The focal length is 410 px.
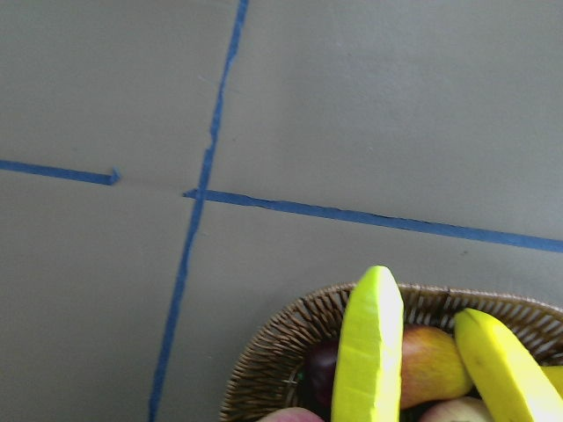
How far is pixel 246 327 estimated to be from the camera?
1.193 ft

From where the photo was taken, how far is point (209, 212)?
15.19 inches

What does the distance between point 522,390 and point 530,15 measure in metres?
0.328

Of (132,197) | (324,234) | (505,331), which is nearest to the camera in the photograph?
(505,331)

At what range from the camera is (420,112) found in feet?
1.226

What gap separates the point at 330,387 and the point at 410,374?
0.186 feet

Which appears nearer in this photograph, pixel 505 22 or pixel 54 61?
pixel 505 22

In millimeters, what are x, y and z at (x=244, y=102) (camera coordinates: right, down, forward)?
(-37, -105, 399)

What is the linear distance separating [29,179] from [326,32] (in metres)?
0.337

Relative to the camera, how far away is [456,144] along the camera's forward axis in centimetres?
36.5

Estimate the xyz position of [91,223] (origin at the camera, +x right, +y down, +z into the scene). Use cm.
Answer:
(-18.9, 1.4, 40.1)

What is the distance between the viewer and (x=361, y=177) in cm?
37.1

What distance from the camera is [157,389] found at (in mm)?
366

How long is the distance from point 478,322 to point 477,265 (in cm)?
7.6

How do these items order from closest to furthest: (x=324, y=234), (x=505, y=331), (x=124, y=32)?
(x=505, y=331) < (x=324, y=234) < (x=124, y=32)

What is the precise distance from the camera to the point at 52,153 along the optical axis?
419 millimetres

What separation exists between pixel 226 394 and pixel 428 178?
24.9 centimetres

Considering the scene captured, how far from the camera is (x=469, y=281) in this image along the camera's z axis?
13.55 inches

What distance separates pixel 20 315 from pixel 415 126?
418 millimetres

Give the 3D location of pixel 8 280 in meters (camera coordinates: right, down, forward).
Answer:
(-0.273, 0.070, 0.404)

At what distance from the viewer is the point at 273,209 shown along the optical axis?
0.378 m

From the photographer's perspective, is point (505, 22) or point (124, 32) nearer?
point (505, 22)

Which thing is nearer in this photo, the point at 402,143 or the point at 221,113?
the point at 402,143
